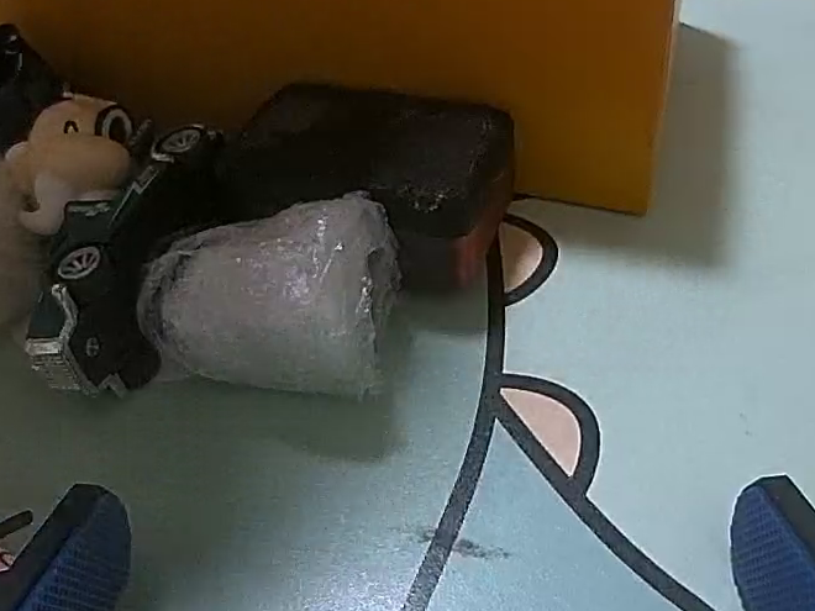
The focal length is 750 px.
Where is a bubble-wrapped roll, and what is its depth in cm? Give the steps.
Pixel: (280, 304)
Endpoints: (261, 386), (275, 215)
Size in the image = √((275 - 261)² + (386 - 215)²) = 172 px
Real size ≈ 3.7 cm
Distance = focal length × real size / size in the image = 750 × 3.7 / 172 = 16.1 cm
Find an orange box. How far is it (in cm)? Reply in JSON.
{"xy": [226, 15], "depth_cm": 19.4}
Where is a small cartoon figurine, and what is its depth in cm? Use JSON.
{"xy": [74, 154], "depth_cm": 17.2}
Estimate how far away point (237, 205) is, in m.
0.179
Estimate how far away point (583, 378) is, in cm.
16.6
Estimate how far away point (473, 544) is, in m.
0.138
